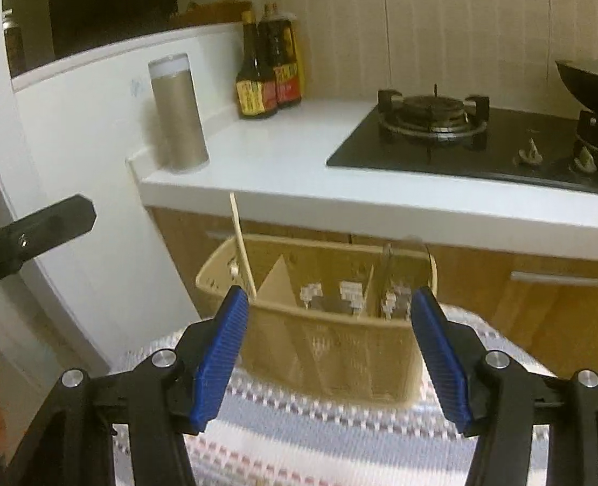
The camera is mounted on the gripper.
The range from the camera to the spot at column 547, row 96 is 62 centimetres.
The distance from the camera to the spot at column 550, row 117 is 57 centimetres.
Taking depth into account, the spot at column 138, row 117 and the spot at column 313, row 75 are 55 centimetres apart.
From where the picture was taken, the spot at column 138, row 117 is about 52 centimetres away.
Looking at the spot at column 279, row 354 and the spot at column 313, row 75, what sits nearer the lens is the spot at column 279, row 354.
